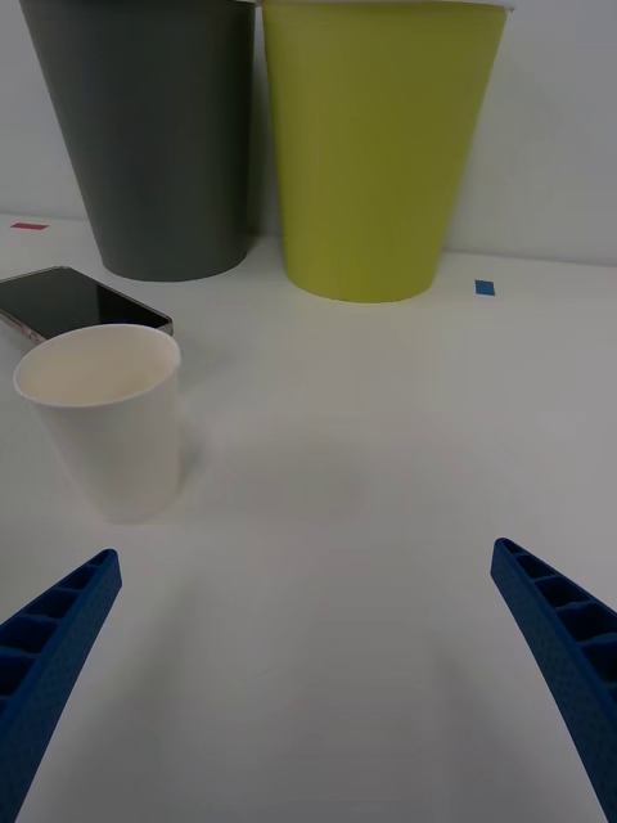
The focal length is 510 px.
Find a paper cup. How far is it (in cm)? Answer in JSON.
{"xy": [112, 409], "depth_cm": 20.7}
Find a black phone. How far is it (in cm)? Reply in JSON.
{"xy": [39, 306], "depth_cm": 37.4}
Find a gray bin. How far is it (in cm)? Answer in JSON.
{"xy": [154, 124], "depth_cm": 41.2}
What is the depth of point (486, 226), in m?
0.582
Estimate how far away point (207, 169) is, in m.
0.455
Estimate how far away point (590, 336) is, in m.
0.440
